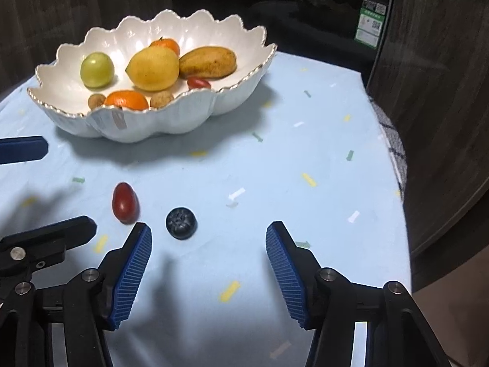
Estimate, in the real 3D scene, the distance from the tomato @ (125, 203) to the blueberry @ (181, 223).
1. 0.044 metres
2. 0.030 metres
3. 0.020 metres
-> 1. 0.044 metres
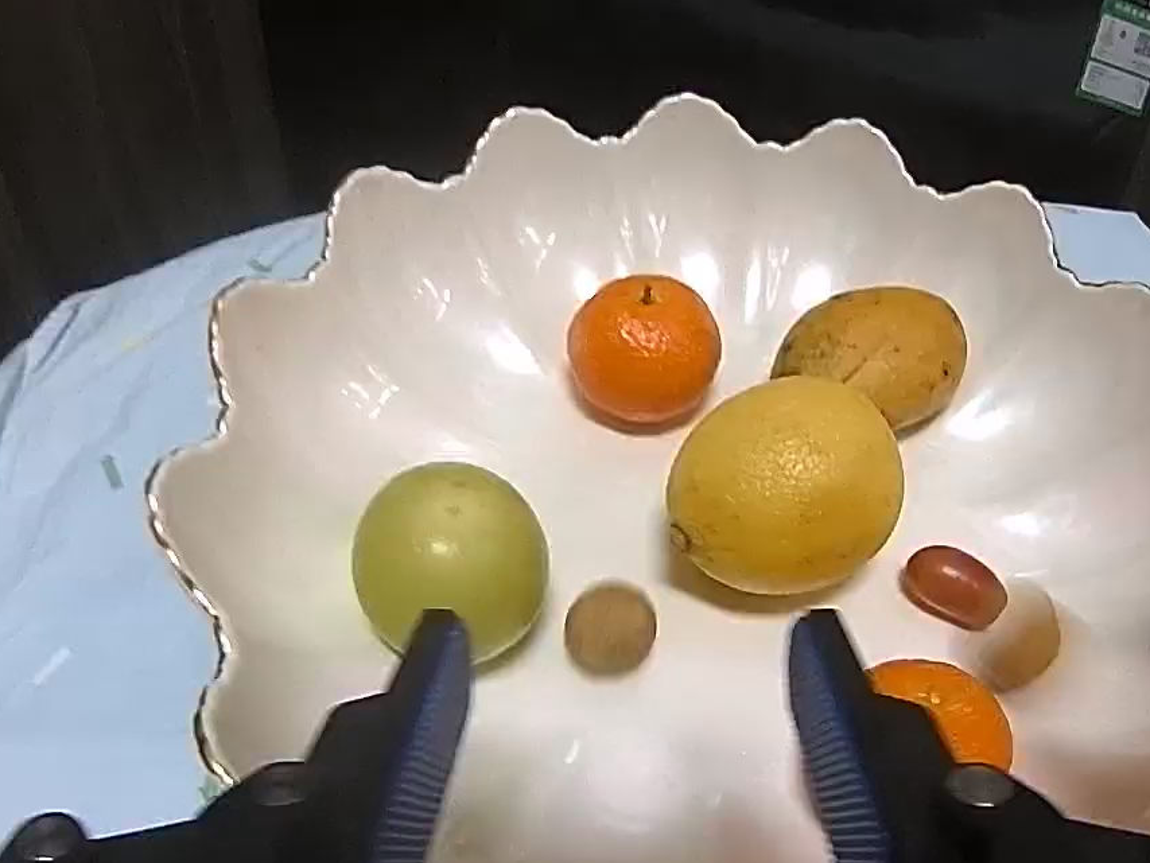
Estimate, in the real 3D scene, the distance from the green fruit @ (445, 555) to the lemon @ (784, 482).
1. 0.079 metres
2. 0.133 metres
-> 1. 0.079 metres
